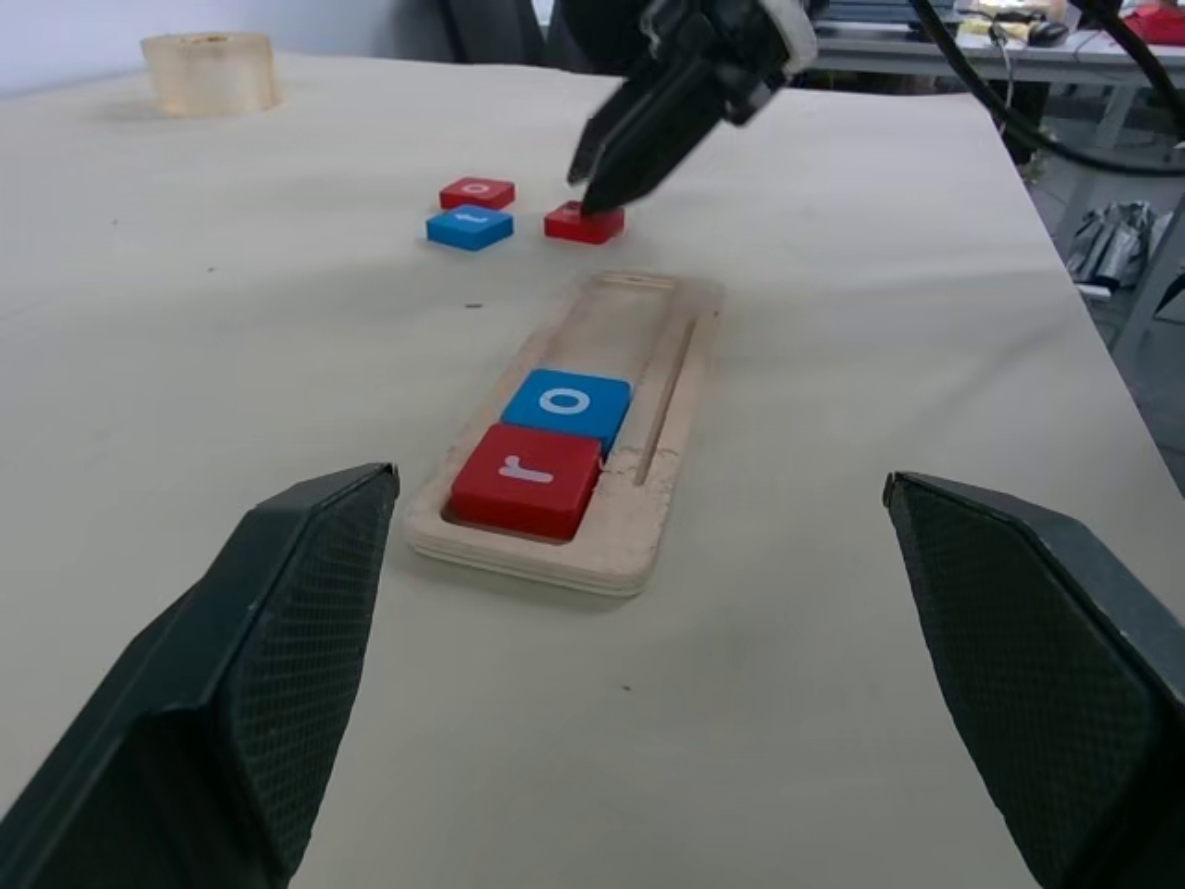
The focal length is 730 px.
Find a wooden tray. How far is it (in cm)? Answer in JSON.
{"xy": [639, 328], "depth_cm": 28.7}
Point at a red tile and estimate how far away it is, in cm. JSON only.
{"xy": [487, 193], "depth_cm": 40.1}
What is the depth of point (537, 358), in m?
0.264
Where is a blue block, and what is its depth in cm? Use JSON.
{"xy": [552, 399], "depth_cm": 22.0}
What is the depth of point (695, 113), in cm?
27.3
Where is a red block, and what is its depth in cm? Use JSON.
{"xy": [528, 480], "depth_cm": 18.7}
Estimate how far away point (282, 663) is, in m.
0.065
